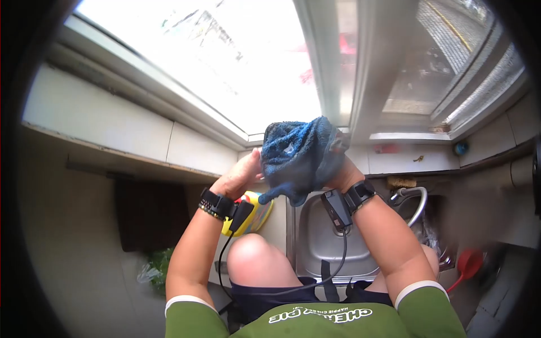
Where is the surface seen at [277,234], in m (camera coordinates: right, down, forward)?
(-0.016, 0.223, 0.635)

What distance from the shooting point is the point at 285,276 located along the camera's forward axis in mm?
333

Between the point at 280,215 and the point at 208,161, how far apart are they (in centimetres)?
33.1

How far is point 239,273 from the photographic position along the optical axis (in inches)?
11.76

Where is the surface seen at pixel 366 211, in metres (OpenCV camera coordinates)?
(0.143, 0.059, 0.263)

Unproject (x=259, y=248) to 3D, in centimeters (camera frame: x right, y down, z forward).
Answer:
(-4.5, 14.5, 32.4)

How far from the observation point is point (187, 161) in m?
0.428

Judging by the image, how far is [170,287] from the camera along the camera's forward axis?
0.211 m

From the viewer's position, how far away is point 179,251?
0.811ft

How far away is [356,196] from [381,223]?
0.211ft

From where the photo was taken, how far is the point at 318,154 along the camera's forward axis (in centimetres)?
28.7

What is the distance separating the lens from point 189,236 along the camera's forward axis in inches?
10.45

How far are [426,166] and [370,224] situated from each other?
40.6cm

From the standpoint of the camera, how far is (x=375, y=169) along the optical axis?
0.489 meters

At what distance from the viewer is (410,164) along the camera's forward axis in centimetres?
45.0

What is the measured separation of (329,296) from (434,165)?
1.760ft
